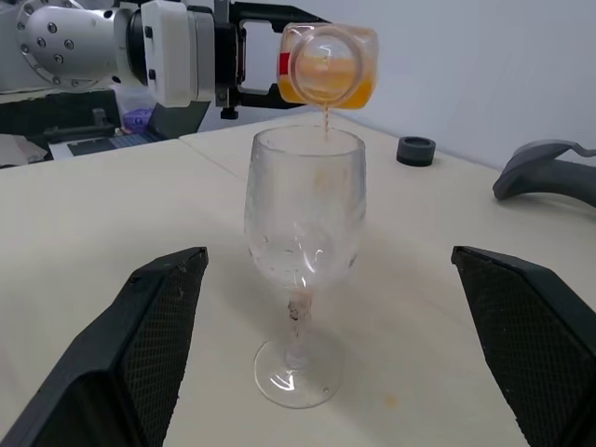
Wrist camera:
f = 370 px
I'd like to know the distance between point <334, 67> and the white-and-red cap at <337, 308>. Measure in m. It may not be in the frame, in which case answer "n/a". n/a
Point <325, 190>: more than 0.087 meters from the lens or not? Yes
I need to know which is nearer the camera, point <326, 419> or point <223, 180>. point <326, 419>
